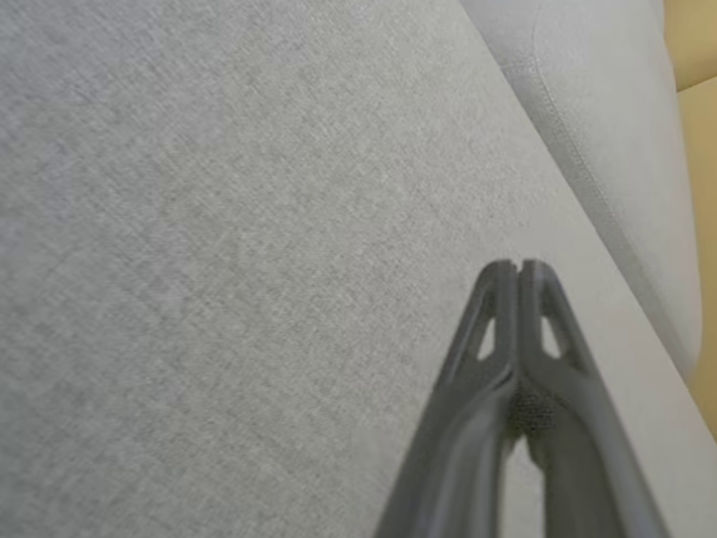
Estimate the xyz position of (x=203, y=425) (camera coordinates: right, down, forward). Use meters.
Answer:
(-0.036, 0.038, 0.166)

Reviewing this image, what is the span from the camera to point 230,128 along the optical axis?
193mm

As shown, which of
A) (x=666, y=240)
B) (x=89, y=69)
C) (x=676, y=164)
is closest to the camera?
(x=89, y=69)

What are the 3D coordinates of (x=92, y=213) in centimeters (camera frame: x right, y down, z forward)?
(-6.0, -1.3, 15.9)

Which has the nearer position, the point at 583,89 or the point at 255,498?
the point at 255,498

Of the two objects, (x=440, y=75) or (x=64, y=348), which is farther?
(x=440, y=75)

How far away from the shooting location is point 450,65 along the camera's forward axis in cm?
32.6

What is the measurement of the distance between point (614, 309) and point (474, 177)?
0.184 meters

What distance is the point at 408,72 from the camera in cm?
28.2

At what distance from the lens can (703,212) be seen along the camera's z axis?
110.4 cm

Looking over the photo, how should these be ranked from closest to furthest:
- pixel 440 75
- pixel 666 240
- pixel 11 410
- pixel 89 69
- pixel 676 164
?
pixel 11 410 < pixel 89 69 < pixel 440 75 < pixel 666 240 < pixel 676 164

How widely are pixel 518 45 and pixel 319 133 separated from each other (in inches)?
18.85

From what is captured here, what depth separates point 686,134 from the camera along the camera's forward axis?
1.346 meters

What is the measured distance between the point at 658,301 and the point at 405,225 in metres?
0.599

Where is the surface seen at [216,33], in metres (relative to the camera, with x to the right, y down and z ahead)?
(-0.043, -0.073, 0.201)

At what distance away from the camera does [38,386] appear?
0.472 ft

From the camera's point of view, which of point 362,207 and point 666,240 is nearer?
point 362,207

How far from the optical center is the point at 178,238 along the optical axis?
0.172 meters

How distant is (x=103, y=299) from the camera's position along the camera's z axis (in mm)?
156

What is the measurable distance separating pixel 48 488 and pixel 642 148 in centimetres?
76.1

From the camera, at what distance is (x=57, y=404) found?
145 millimetres

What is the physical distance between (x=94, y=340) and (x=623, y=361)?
12.96 inches

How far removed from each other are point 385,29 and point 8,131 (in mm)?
175
